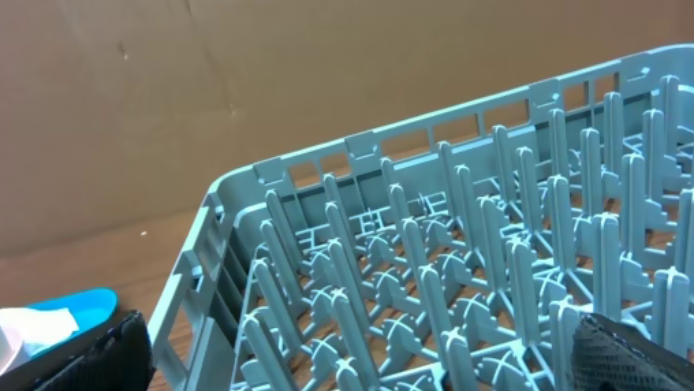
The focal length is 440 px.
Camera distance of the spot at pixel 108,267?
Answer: 57.3 centimeters
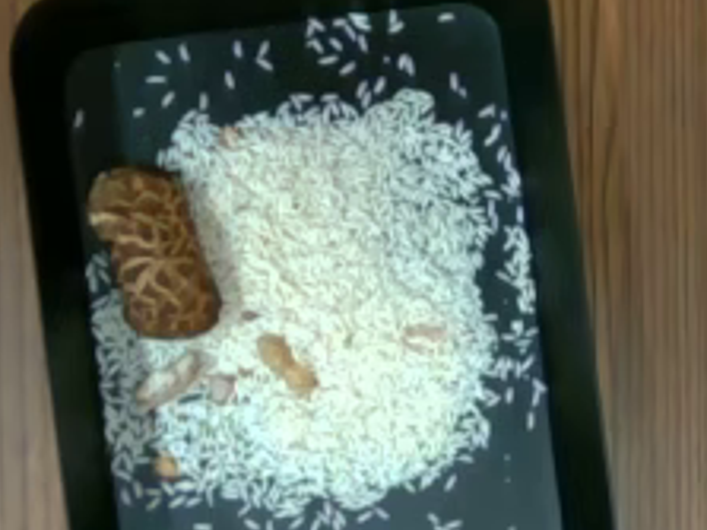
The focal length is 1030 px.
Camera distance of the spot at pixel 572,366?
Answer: 39.6 centimeters
